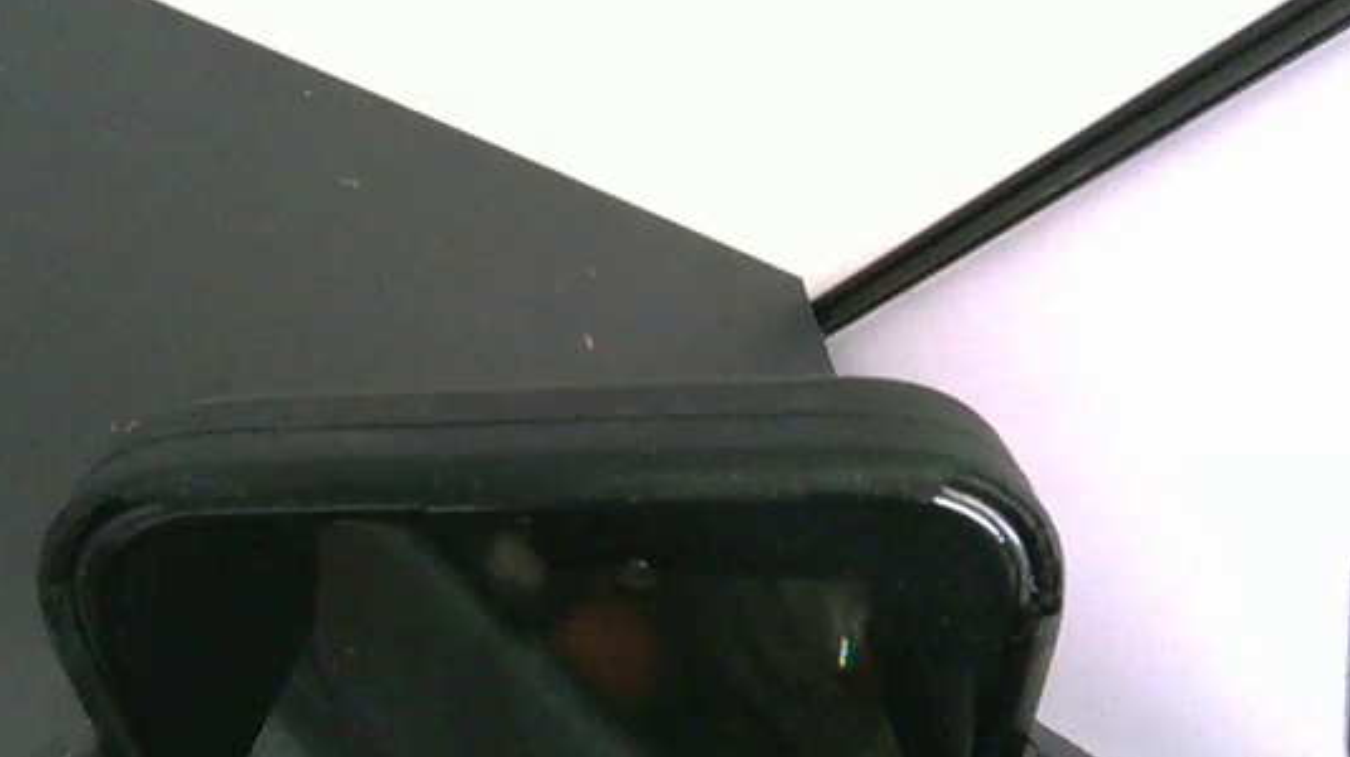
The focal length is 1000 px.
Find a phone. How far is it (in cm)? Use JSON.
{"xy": [574, 702], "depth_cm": 8.5}
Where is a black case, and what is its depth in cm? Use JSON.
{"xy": [826, 437], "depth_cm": 7.4}
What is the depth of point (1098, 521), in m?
0.716
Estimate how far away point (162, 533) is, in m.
0.076
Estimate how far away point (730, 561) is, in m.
0.077
